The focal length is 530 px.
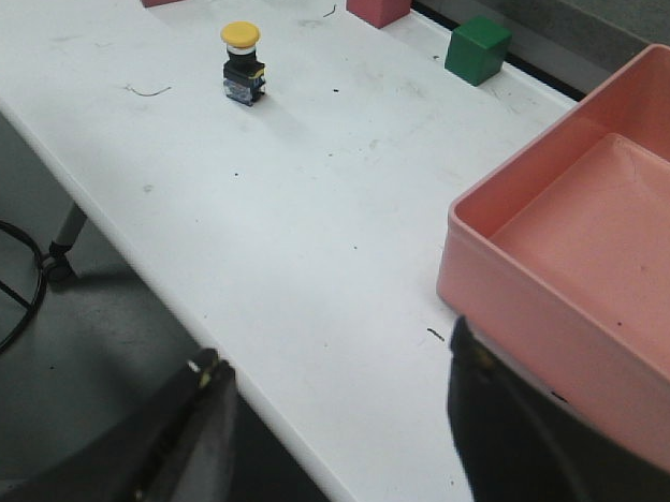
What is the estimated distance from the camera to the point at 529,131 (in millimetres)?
561

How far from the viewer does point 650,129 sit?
1.745 ft

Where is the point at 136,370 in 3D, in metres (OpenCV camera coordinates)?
(-0.421, 0.254, 1.132)

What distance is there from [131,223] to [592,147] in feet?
1.484

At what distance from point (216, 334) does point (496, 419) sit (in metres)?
0.343

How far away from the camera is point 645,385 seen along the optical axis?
0.313 m

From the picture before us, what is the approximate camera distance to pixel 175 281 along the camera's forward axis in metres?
0.430

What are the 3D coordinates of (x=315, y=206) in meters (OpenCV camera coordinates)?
(-0.018, -0.041, 0.488)

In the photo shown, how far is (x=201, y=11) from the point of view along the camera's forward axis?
0.662 m

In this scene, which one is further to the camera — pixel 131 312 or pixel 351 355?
pixel 131 312

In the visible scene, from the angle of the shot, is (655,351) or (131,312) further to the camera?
(131,312)

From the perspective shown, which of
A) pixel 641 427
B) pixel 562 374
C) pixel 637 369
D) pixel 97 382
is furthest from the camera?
pixel 97 382

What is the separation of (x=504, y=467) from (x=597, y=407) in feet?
1.054

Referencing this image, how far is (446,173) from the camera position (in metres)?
0.522

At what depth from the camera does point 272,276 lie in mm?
441

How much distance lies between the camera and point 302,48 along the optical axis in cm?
62.9

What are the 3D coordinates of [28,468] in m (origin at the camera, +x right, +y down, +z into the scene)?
(-0.576, 0.408, 1.003)

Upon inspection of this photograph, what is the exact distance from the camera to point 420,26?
66.8 centimetres

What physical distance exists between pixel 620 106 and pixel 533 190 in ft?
0.450

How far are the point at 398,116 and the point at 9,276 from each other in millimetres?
1094

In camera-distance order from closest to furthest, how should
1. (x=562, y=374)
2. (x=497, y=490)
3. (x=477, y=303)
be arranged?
(x=497, y=490), (x=562, y=374), (x=477, y=303)

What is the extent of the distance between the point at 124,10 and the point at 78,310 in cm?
77.4

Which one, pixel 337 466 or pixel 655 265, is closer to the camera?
pixel 337 466
